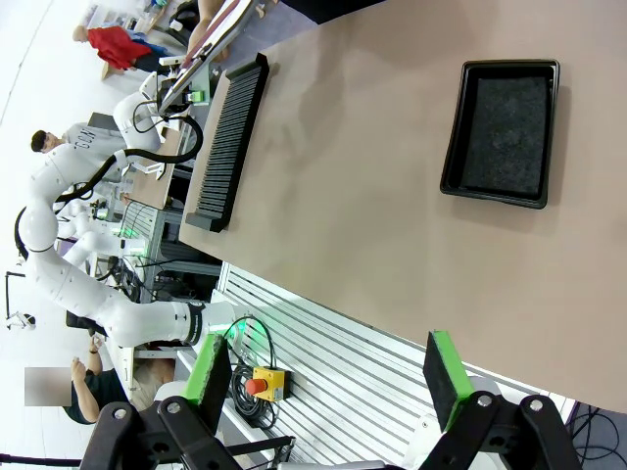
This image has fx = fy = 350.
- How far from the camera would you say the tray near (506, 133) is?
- 378 mm, roughly.
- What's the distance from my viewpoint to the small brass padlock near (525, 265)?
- The camera can't see the small brass padlock from here.
